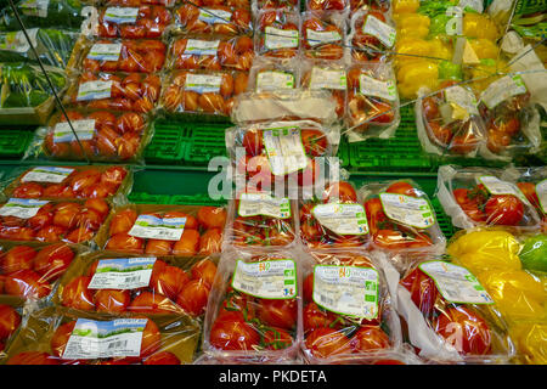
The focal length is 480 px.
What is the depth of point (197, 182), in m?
0.85
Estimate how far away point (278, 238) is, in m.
0.67
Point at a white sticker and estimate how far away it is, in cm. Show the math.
Pixel: (105, 338)
Edge pixels: (66, 345), (142, 332)
Size in pixels = √((142 − 66)² + (345 − 332)²) = 77 px
True size ≈ 9.0 cm
Depth = focal length × true size ÷ size in pixels = 480 × 9.0 ÷ 77 = 56.1 cm
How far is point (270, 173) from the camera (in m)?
0.75
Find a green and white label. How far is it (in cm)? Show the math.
Pixel: (456, 283)
Edge pixels: (421, 264), (492, 303)
Size in pixels = √((492 − 421)² + (303 − 264)²) = 81 px
True size ≈ 9.9 cm
Depth = focal length × true size ÷ size in pixels = 480 × 9.9 ÷ 81 = 58.7 cm
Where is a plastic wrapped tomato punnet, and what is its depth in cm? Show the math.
Pixel: (137, 285)
Edge pixels: (58, 286), (212, 283)
Size in pixels = √((212 − 58)² + (286 − 283)²) = 154 px
True size ≈ 19.8 cm
Depth = focal length × true size ÷ size in pixels = 480 × 19.8 ÷ 154 = 61.7 cm
